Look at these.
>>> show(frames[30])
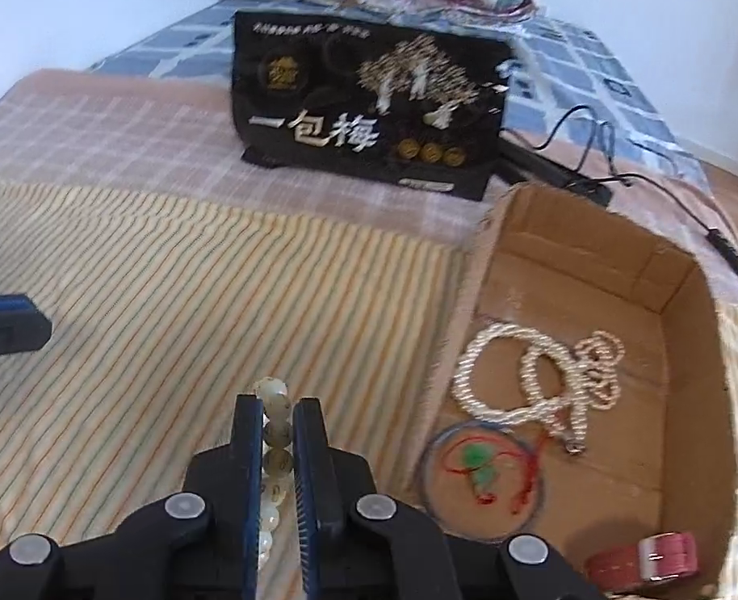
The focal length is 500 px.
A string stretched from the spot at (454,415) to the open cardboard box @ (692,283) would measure 213 mm.
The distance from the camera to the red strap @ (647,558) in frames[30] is 164 mm.
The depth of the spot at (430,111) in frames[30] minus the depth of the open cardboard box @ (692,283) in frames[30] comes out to 77 mm.
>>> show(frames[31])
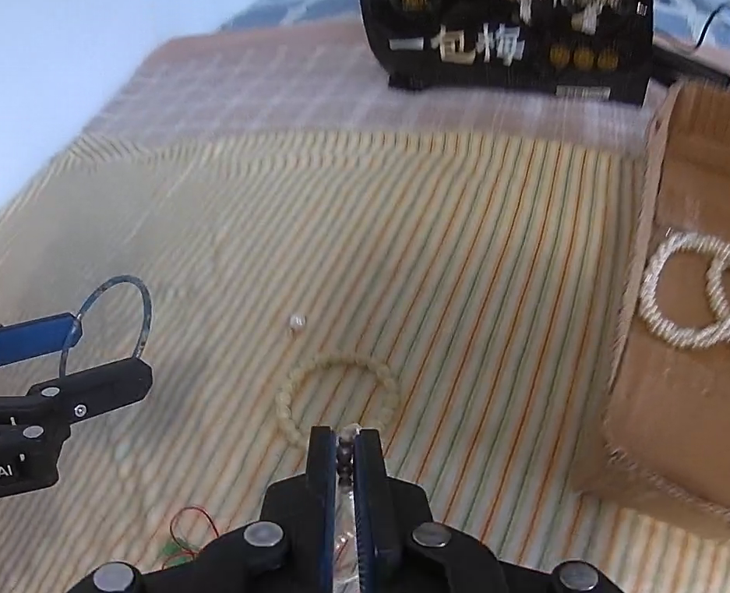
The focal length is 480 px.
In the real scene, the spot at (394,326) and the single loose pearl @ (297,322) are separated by 53 mm, point to point.
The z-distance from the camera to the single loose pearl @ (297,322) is 260 mm.
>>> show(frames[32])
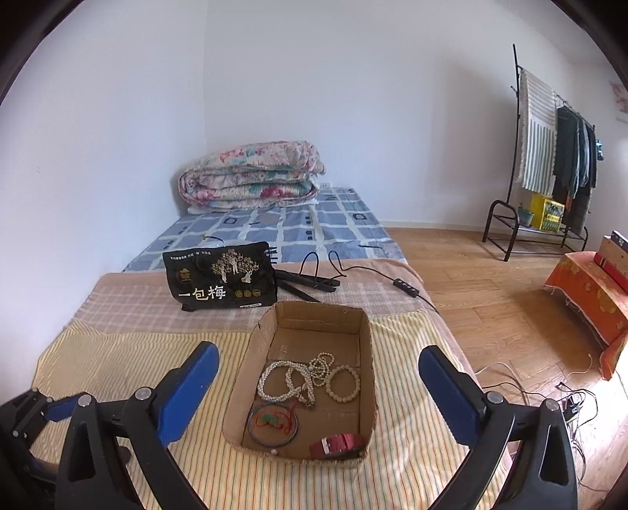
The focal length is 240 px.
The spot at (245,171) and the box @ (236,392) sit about 1044 mm from each other.
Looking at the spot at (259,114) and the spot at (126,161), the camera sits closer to the spot at (126,161).
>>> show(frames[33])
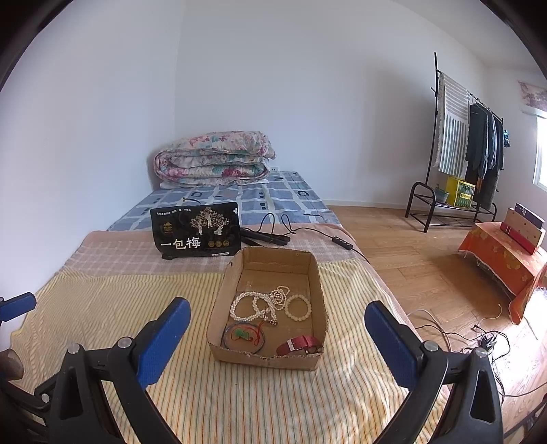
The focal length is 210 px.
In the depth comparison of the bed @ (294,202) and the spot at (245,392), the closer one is the spot at (245,392).
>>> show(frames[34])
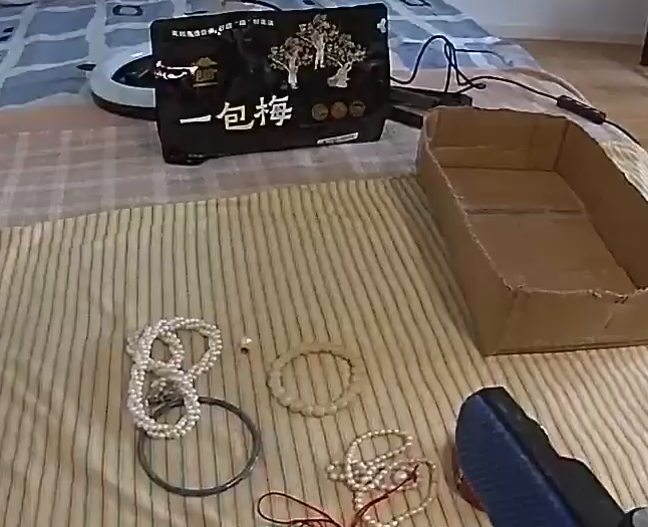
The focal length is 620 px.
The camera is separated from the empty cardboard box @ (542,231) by 522 mm.
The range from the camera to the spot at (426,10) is 1144 mm.
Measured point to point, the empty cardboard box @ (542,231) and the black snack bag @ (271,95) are 283 mm apart.
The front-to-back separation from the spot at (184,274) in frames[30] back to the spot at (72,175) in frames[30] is 71 mm.
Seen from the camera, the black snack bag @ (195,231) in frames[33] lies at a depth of 508 mm.
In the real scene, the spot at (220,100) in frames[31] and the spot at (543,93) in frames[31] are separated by 318 mm, point to point.
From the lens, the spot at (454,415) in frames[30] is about 268 mm away.
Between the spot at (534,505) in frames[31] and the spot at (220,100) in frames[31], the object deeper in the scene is the spot at (220,100) in frames[31].
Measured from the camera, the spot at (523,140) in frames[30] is 540 mm away.
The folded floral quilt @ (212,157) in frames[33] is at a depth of 1133 mm.
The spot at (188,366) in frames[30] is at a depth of 273 mm.
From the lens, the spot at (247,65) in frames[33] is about 1208 mm away.
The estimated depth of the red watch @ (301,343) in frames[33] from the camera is 260 mm.
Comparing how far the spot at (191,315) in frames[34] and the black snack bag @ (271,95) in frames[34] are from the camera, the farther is the black snack bag @ (271,95) in frames[34].
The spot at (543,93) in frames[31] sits 353 mm from the camera.
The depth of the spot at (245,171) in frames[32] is 1056 mm.
